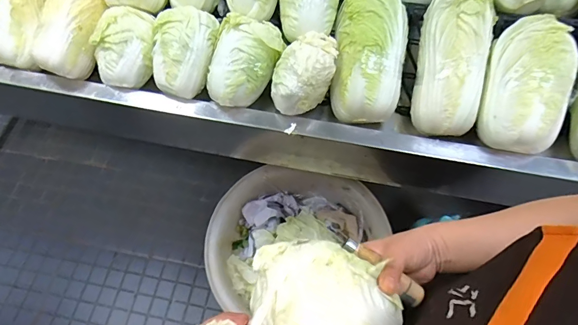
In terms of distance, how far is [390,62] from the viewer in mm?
597

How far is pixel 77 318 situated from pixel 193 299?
1.232 feet

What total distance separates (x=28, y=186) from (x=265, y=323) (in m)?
1.49

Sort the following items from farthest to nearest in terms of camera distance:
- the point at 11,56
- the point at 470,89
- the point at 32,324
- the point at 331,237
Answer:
the point at 32,324 > the point at 331,237 > the point at 11,56 > the point at 470,89

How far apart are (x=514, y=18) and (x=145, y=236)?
126.5 centimetres

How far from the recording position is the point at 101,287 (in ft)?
4.22

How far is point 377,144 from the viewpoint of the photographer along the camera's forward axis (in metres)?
0.62

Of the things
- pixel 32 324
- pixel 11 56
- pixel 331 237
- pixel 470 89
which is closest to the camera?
pixel 470 89

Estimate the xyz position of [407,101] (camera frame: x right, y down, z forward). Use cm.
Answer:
(21.9, -11.3, 69.4)

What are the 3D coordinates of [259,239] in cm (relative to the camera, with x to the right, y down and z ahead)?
(-8.3, 21.3, 104.8)

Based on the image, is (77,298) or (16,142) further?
(16,142)

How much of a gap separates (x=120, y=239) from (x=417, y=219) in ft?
3.45

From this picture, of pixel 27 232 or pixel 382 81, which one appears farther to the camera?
pixel 27 232

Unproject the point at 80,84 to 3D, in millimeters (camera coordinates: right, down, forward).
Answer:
(-373, -139, 676)

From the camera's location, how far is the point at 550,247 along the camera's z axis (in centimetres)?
27.1

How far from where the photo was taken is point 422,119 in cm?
60.4

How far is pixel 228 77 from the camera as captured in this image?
23.76 inches

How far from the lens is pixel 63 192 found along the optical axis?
1445 millimetres

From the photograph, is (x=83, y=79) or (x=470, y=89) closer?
(x=470, y=89)

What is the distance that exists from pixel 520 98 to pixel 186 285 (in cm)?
114.7

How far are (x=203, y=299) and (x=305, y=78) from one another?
3.237 ft

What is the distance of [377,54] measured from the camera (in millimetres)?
586

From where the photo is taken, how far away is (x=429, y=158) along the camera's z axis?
60.6 cm
